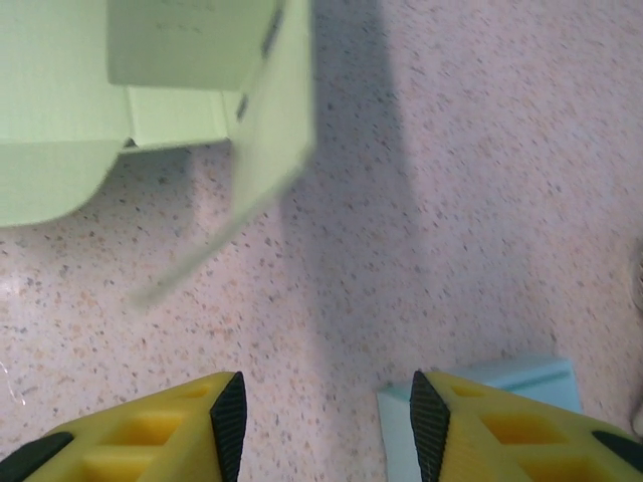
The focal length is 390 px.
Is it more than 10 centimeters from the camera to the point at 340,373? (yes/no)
yes
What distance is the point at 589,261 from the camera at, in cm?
28.9 centimeters
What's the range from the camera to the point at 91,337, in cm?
19.1 centimeters
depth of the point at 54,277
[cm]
18.9 centimeters
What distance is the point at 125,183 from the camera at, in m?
0.204 meters
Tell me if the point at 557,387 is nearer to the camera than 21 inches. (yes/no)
yes
